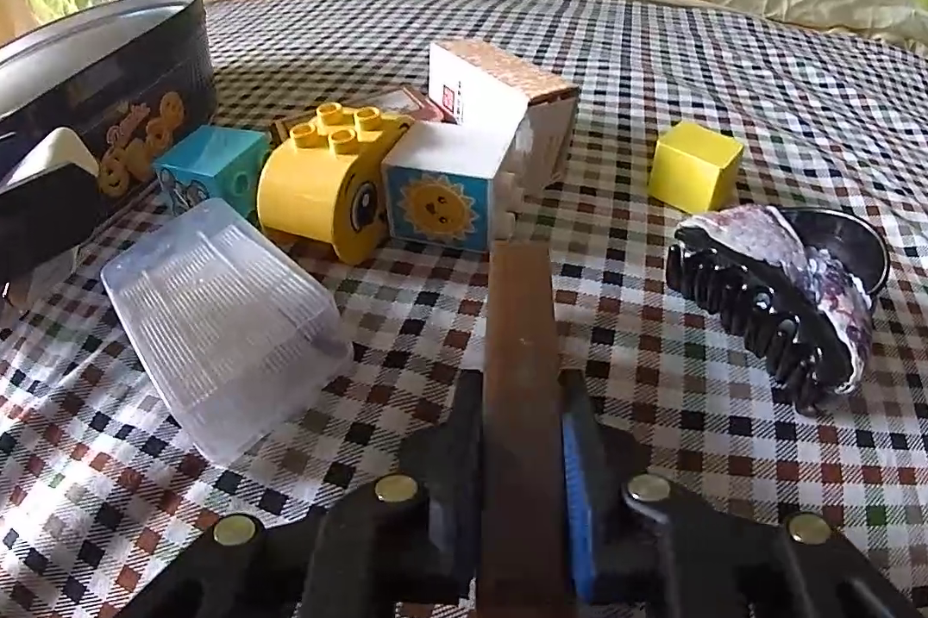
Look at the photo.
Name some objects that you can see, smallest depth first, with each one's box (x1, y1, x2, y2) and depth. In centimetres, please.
- clear plastic container: [102, 199, 352, 465], 11.9 cm
- yellow toy block: [257, 103, 411, 265], 15.2 cm
- white sun puzzle block: [383, 122, 524, 252], 16.6 cm
- teal toy block: [153, 126, 270, 219], 16.7 cm
- yellow cube: [649, 122, 743, 214], 19.1 cm
- white cardboard box: [429, 40, 580, 196], 20.2 cm

